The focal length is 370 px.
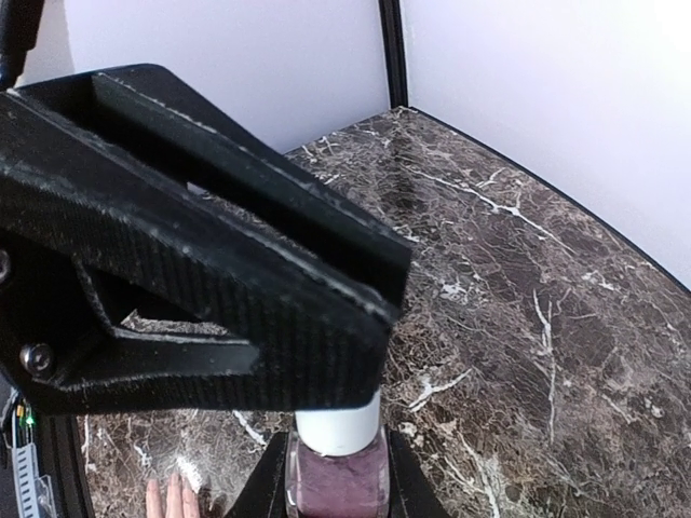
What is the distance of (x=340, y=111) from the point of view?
711mm

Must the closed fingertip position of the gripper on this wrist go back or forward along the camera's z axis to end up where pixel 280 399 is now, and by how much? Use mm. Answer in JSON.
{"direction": "back", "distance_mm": 43}

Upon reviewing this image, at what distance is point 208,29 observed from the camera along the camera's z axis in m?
0.487

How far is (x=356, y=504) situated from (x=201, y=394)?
3.7 centimetres

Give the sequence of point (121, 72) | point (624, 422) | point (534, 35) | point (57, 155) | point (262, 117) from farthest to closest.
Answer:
1. point (262, 117)
2. point (534, 35)
3. point (624, 422)
4. point (121, 72)
5. point (57, 155)

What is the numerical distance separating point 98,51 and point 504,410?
0.687 metres

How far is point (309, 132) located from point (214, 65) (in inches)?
9.34

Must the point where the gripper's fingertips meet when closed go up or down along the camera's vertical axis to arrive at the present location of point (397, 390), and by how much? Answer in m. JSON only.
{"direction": "down", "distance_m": 0.069}

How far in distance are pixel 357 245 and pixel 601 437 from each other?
35.1cm

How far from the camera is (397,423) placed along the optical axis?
1.004ft

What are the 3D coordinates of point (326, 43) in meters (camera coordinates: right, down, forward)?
(-0.016, -0.399, 0.604)

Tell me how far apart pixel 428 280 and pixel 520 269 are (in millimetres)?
113

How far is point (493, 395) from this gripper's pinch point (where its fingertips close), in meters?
0.267

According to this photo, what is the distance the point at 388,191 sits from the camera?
522mm

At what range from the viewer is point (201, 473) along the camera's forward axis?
0.965 ft

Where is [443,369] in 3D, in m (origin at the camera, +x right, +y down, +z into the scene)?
(0.103, 0.104, 0.333)

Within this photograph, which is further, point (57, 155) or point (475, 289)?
point (475, 289)

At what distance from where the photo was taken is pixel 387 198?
51.1cm

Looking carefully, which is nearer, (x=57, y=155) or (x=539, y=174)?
(x=57, y=155)

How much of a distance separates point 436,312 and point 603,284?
0.211 metres

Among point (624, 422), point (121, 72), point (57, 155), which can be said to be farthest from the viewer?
point (624, 422)

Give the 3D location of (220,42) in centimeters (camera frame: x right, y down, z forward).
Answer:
(-18.6, -35.3, 51.1)

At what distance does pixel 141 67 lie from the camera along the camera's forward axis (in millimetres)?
72

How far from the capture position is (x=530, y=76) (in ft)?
1.453

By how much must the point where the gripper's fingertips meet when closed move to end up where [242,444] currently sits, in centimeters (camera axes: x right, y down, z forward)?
(-8.7, 12.1, 21.8)

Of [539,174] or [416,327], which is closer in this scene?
[416,327]

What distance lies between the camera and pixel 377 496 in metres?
0.063
